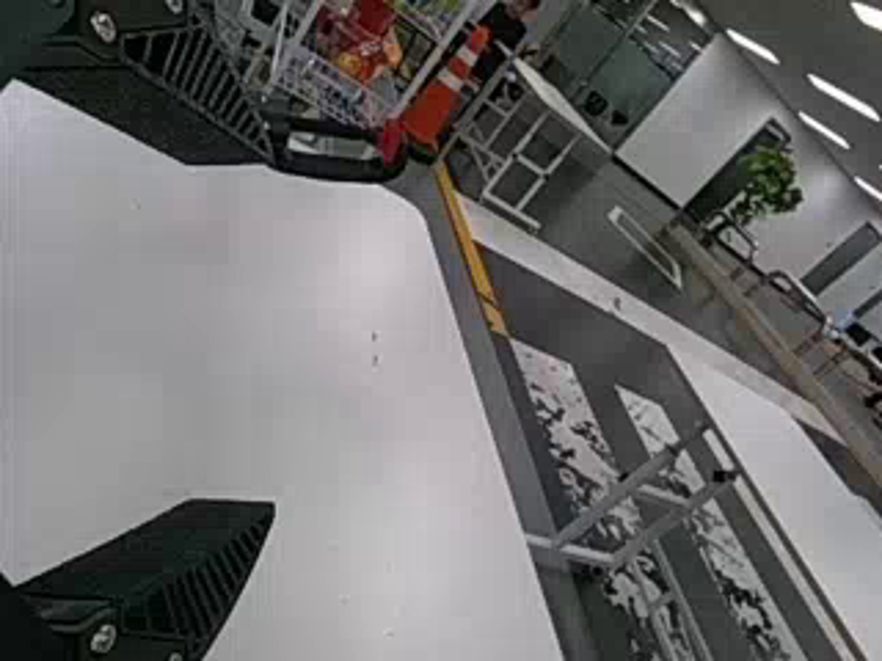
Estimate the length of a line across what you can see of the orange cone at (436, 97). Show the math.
Physical span ≈ 55.0 cm
Endpoints: (416, 140), (461, 48)
Apparent span = sqrt((461 - 416)^2 + (140 - 48)^2) = 102 px
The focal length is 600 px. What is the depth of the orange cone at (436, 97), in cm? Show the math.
Distance = focal length * physical span / apparent span = 600 * 55.0 / 102 = 323.5 cm
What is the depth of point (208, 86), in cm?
14.8
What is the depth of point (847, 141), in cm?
662.1
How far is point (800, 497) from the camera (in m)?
1.197
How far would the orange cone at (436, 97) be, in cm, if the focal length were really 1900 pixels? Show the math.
Distance = focal length * physical span / apparent span = 1900 * 55.0 / 102 = 1024.5 cm
